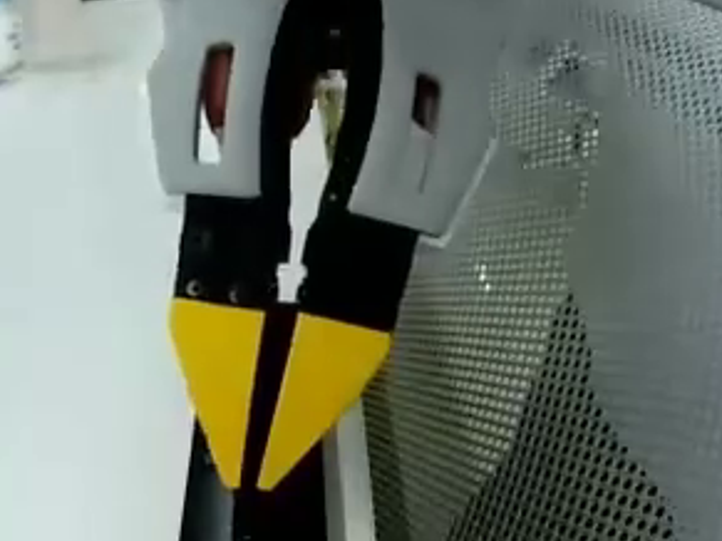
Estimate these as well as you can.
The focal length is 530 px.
1. Estimate depth: the point at (x=182, y=313).
0.115 m
2. What's the range from the camera to the point at (x=142, y=110)?
0.399 m
3. between the point at (x=140, y=102) and the point at (x=172, y=440) which is further from camera
The point at (x=140, y=102)
4. I want to know how far the point at (x=435, y=388) is from the camera.
0.208 m
5. checking depth order, the point at (x=53, y=192) or the point at (x=271, y=470) nearer the camera?
The point at (x=271, y=470)
